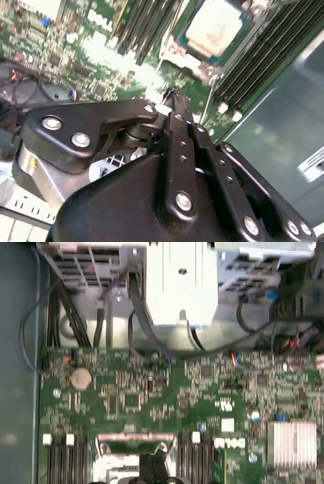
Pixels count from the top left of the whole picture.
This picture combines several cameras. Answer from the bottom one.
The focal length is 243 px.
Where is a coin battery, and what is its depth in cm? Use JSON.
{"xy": [81, 377], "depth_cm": 23.1}
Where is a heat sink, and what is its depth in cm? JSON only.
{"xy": [293, 442], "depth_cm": 23.6}
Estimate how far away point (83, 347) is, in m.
0.238
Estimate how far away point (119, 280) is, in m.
0.218
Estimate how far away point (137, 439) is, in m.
0.237
